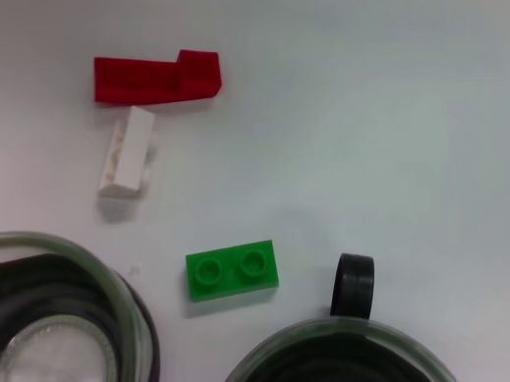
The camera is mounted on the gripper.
The long red block @ (123, 81), length end to end? Reply in plain English.
Answer: In real life, the long red block @ (123, 81) is about 4.9 centimetres long.
What's the long red block @ (123, 81)'s width? Reply in plain English.
Answer: The breadth of the long red block @ (123, 81) is about 1.7 centimetres.
